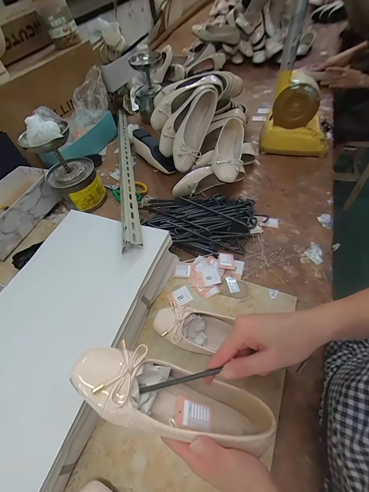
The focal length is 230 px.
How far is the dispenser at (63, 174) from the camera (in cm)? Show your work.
Opposite edges: (31, 118), (97, 208)
True size ~ 31.0 cm
Apparent size = sqrt((97 - 31)**2 + (208 - 118)**2) = 112 px
Depth = focal length * true size / apparent size = 230 * 31.0 / 112 = 63.7 cm
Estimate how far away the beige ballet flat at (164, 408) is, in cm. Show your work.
Opposite edges: (78, 360), (266, 448)
True size ~ 24.8 cm
Apparent size = sqrt((266 - 78)**2 + (448 - 360)**2) = 208 px
Depth = focal length * true size / apparent size = 230 * 24.8 / 208 = 27.4 cm
